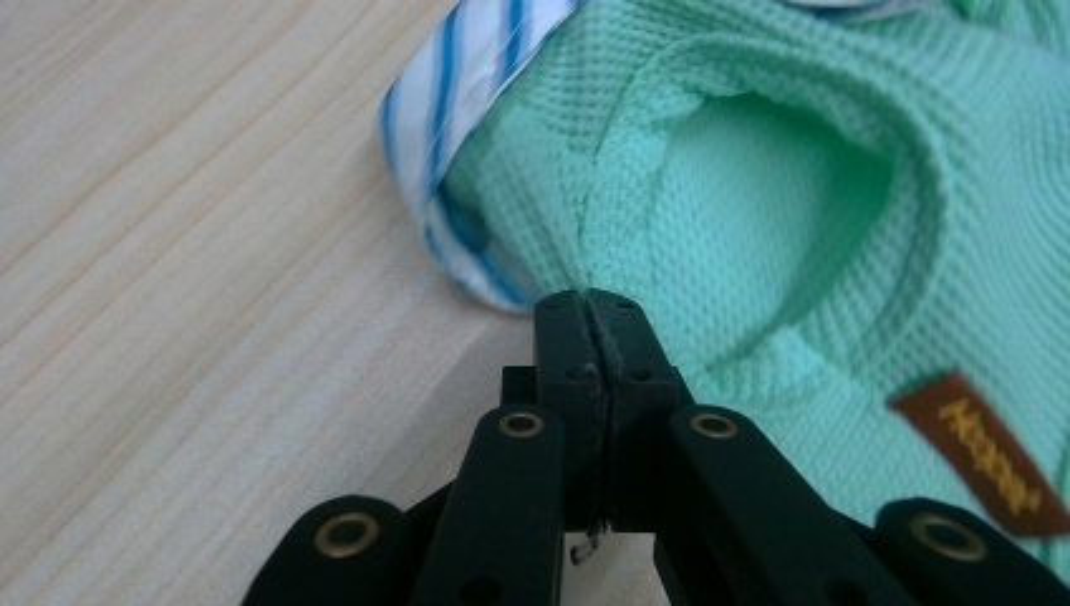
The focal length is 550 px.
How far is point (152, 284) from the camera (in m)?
0.121
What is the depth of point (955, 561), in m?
0.052
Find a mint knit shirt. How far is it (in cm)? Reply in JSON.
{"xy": [786, 213], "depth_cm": 10.2}
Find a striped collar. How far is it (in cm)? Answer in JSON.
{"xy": [465, 87], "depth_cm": 10.8}
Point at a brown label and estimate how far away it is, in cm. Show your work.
Pixel: (975, 438)
Edge pixels: (966, 480), (1012, 437)
Size in pixels = sqrt((1012 - 966)^2 + (480 - 437)^2) = 63 px
True size: about 1.1 cm
Distance = focal length * true size / size in pixels = 550 * 1.1 / 63 = 9.6 cm
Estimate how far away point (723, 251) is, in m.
0.100
